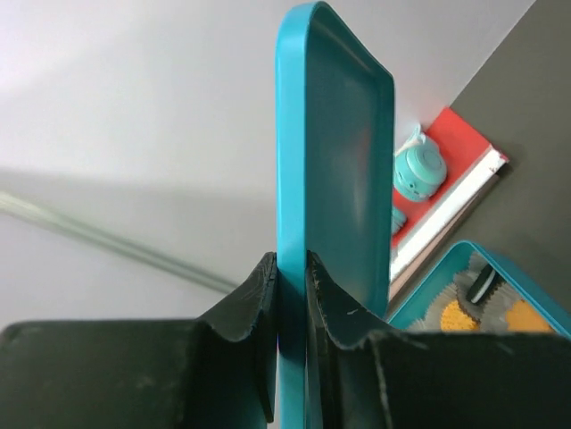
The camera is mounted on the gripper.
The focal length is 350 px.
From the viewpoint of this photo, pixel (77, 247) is 760 mm away.
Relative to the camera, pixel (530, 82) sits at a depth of 455 mm.
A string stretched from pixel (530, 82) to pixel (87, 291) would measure 837 mm.
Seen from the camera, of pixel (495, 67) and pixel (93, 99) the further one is pixel (93, 99).
